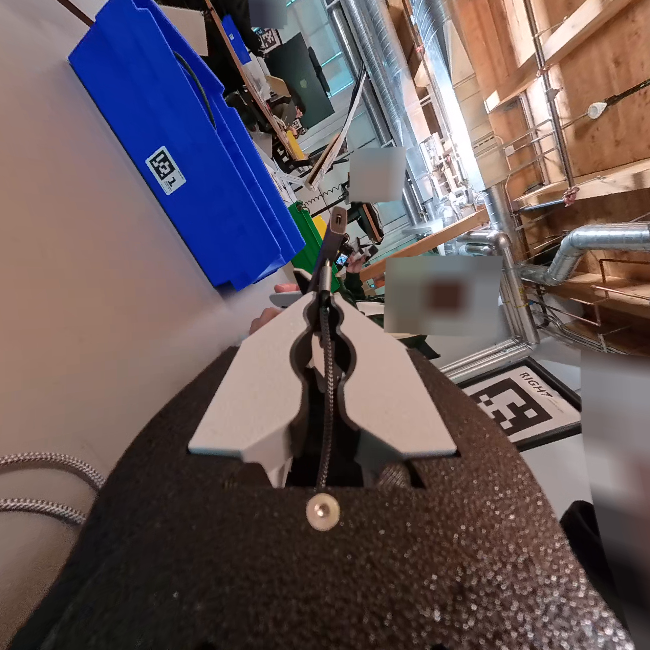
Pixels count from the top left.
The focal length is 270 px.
Prompt: Distance from camera: which is greater, point (420, 349) or point (324, 450)?
Response: point (420, 349)

Prompt: Measure the straight-line distance from point (603, 70) to point (483, 56). Measure in m.
Response: 1.53

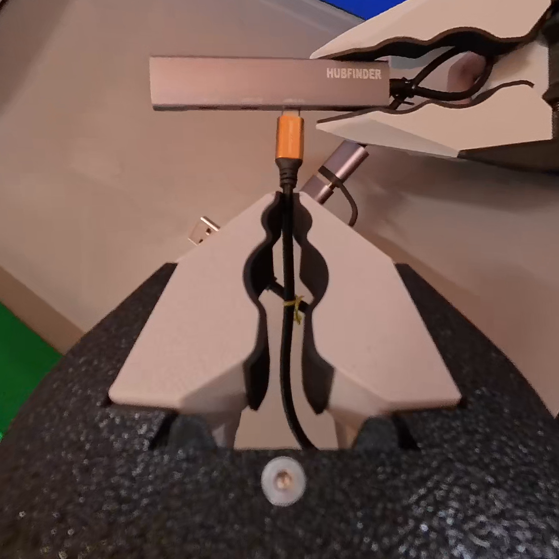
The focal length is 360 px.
Prompt: Distance from camera: which is greater, point (49, 328) or point (21, 386)?
Response: point (49, 328)

Prompt: Measure the straight-line distance from point (49, 328) to point (504, 236). Measure in m.
Response: 0.36

